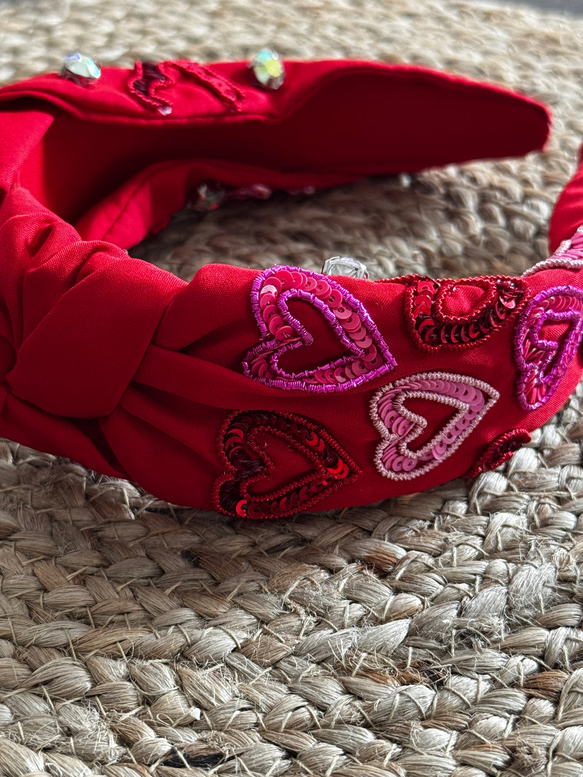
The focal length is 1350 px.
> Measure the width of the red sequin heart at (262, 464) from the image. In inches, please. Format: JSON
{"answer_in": 1.0}
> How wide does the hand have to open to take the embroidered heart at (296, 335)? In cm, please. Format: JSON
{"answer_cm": 2.8}
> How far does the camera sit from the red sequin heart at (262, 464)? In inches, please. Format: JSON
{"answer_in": 10.0}
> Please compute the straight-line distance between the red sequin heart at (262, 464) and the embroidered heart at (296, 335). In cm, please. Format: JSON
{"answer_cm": 2.7}
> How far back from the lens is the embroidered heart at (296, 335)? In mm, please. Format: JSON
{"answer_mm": 244}
